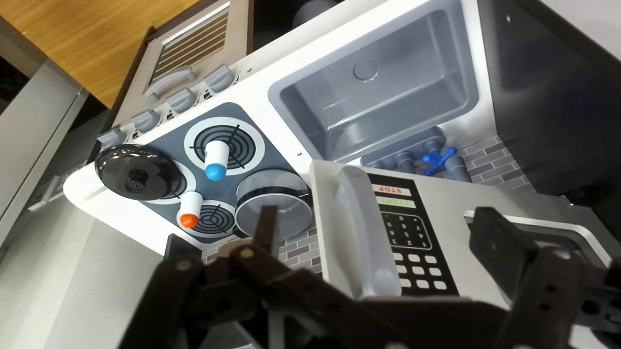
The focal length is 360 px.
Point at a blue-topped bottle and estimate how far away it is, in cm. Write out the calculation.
Location: (216, 157)
Edges: (204, 159), (228, 161)
Size in pixels = sqrt((228 - 204)^2 + (161 - 159)^2) = 24 px
Actual size ≈ 3.3 cm
Depth = focal length * actual size / size in pixels = 360 * 3.3 / 24 = 49.5 cm
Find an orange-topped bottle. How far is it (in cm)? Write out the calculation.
Location: (190, 208)
Edges: (185, 228), (193, 191)
Size in pixels = sqrt((193 - 185)^2 + (228 - 191)^2) = 38 px
Actual size ≈ 6.4 cm
Depth = focal length * actual size / size in pixels = 360 * 6.4 / 38 = 60.6 cm
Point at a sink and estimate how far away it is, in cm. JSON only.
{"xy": [374, 77], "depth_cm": 54.6}
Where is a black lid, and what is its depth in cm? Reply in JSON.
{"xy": [140, 172], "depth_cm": 53.9}
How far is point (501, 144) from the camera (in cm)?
55.1
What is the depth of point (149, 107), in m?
0.61
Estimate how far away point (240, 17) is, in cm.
66.7
